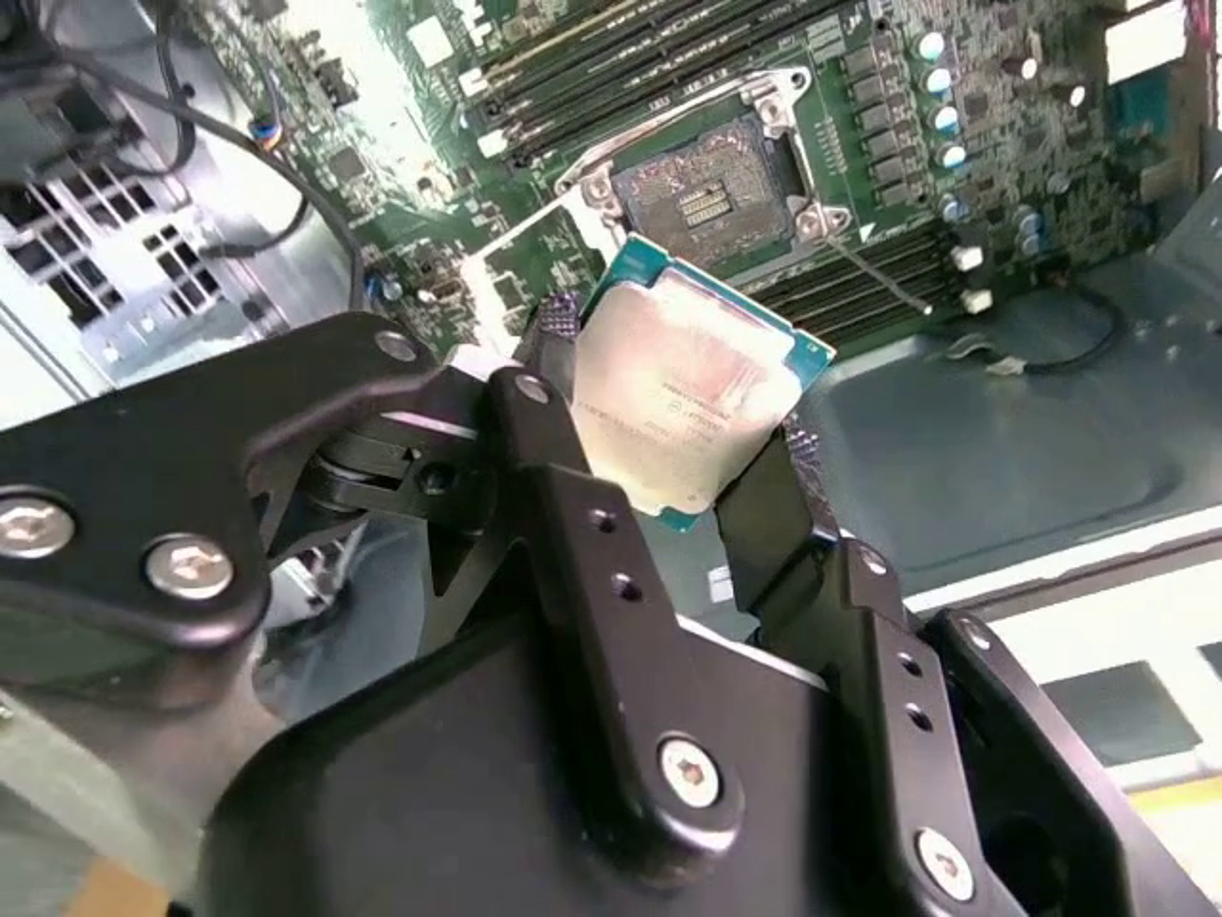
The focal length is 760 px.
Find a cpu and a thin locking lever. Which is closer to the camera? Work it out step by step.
Cpu: pixel (697, 383), depth: about 14.2 cm
Thin locking lever: pixel (881, 279), depth: about 31.4 cm
Comparison: 14.2 < 31.4
Answer: cpu
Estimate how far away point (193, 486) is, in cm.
6.8
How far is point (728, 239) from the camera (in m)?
0.306
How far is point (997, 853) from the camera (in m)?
0.091
